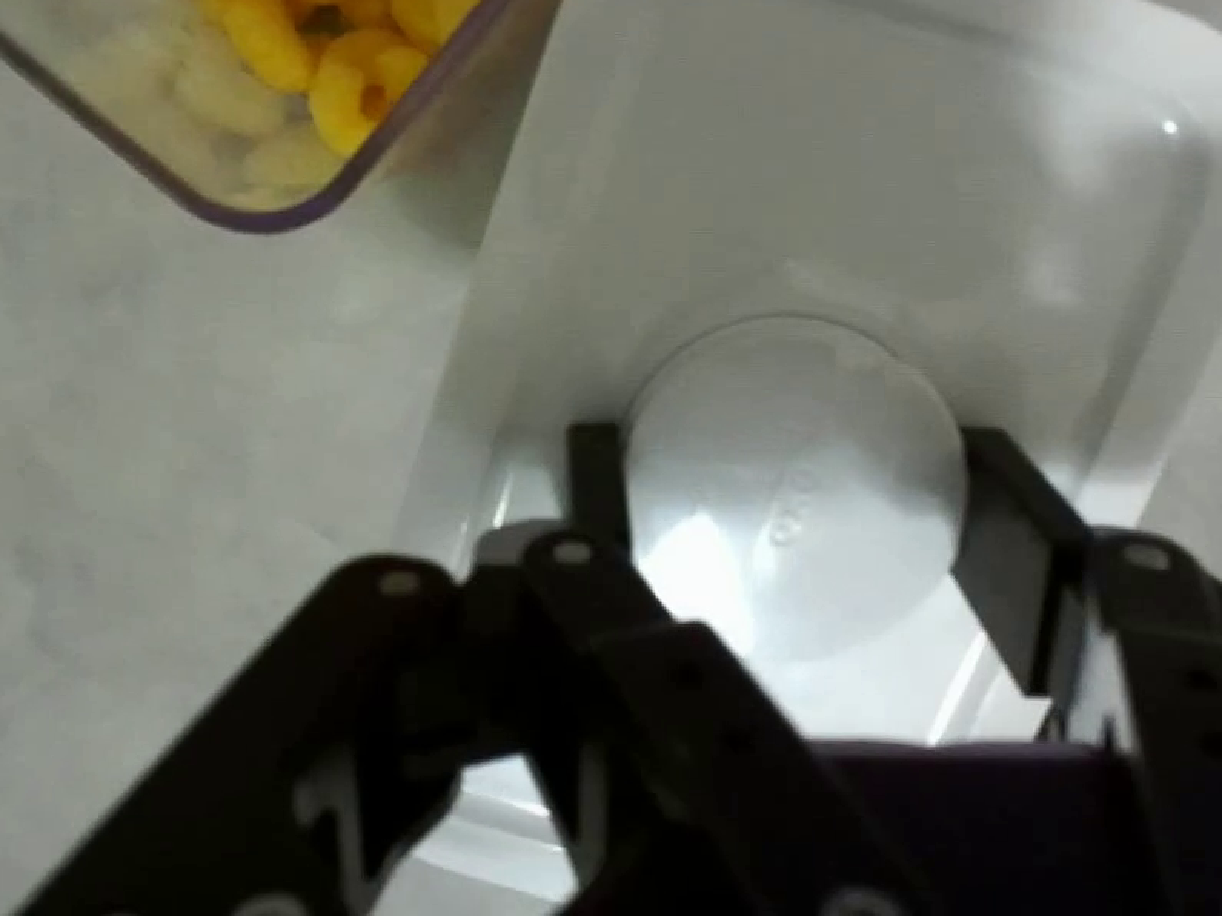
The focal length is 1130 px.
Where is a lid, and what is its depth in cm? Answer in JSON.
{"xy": [887, 188], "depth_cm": 16.7}
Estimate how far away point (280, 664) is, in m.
0.103
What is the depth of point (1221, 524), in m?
0.374
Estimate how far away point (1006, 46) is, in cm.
16.0
